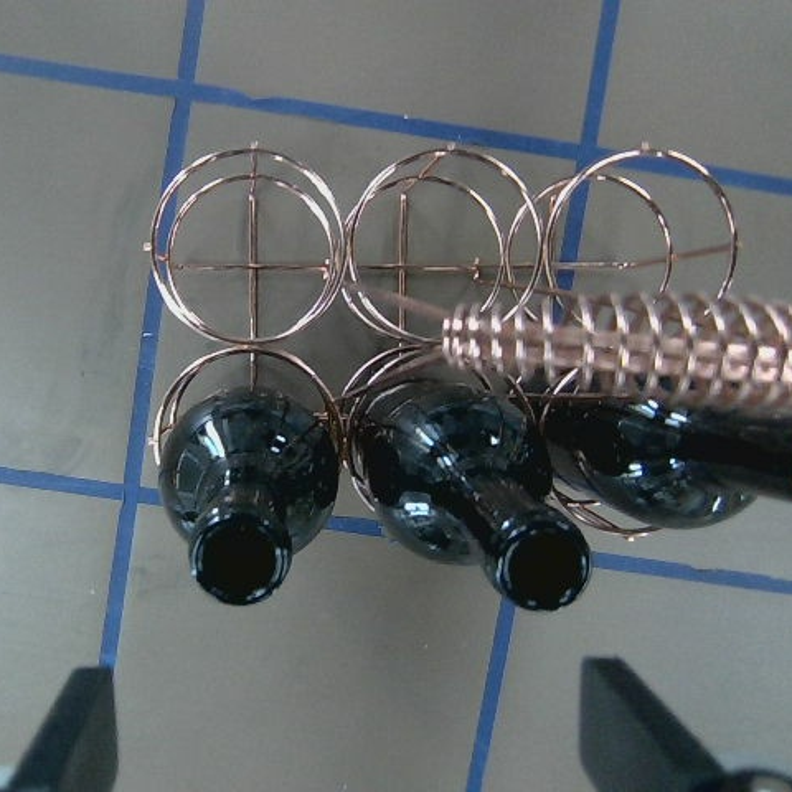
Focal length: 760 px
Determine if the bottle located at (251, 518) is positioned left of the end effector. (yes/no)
Yes
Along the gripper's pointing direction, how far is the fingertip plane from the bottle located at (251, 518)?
Approximately 1.8 inches.
